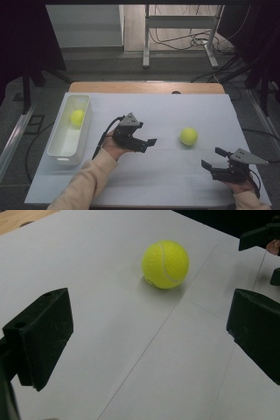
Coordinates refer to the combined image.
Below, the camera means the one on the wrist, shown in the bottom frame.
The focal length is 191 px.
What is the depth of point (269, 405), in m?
0.204
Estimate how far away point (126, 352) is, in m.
0.218
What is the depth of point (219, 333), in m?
0.256
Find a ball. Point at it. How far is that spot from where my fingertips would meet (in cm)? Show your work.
Where the fingertips would meet: at (146, 306), depth ≈ 10.8 cm
Ball: at (164, 264), depth ≈ 24.3 cm
Ahead = object depth - fingertip depth = 24.3 - 10.8 = 13.5 cm
Right of the fingertips ≈ 2.9 cm
Down from the fingertips ≈ -6.0 cm
Straight-line distance = √(ahead² + right² + down²) = √(13.5² + 2.9² + (-6.0)²) = 15.1 cm
